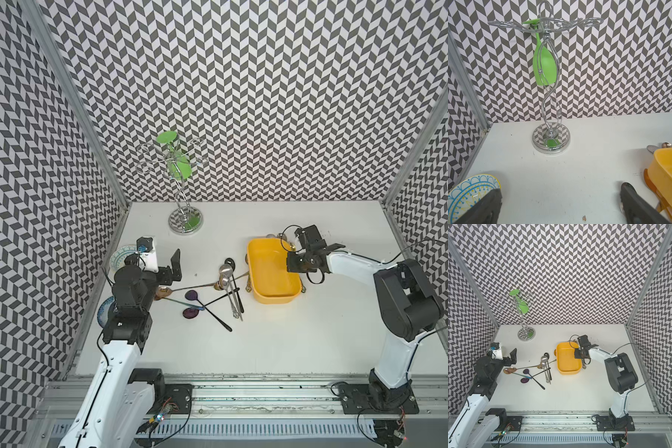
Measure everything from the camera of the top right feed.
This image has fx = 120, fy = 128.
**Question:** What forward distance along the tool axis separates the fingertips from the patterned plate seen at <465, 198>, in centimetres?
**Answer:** 12.7

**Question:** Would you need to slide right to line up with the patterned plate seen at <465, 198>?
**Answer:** no

